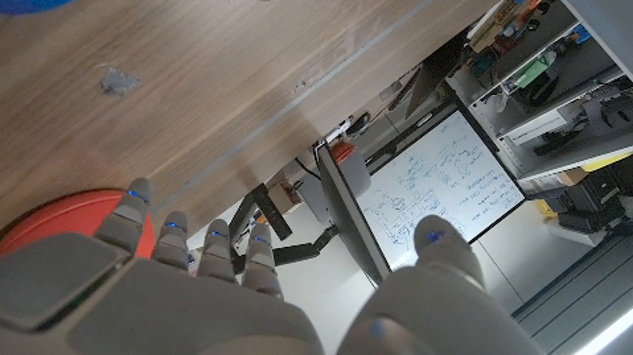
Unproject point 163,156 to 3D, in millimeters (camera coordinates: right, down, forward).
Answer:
(-156, -20, 281)

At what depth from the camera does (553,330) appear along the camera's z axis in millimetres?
1921

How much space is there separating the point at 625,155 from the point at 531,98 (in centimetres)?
52.0

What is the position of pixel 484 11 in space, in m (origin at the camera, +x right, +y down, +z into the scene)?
(0.355, -0.328, 0.720)

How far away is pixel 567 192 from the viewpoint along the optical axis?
2.030 m

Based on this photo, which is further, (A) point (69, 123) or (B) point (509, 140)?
(B) point (509, 140)

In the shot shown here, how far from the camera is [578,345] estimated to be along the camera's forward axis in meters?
1.746

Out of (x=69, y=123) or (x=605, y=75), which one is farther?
(x=605, y=75)

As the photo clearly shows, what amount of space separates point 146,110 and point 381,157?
6.470ft

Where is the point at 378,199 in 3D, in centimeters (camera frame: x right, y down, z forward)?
(40.7, 14.9, 204.6)

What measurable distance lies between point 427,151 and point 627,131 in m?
0.904

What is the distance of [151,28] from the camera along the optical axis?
0.556ft

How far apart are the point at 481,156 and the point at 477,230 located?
1.481 ft

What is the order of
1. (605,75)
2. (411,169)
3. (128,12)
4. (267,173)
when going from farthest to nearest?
1. (411,169)
2. (605,75)
3. (267,173)
4. (128,12)

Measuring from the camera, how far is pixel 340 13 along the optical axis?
0.307 meters

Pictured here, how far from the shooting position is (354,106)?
637mm

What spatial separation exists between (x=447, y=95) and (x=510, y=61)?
0.358 metres

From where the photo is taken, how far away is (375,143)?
2132 millimetres

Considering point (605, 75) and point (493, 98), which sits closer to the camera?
point (605, 75)

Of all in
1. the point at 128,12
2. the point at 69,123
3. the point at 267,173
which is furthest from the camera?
the point at 267,173

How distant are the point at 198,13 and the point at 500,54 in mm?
2325

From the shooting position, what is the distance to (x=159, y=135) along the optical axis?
25.2 cm

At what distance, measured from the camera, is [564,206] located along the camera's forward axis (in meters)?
2.086
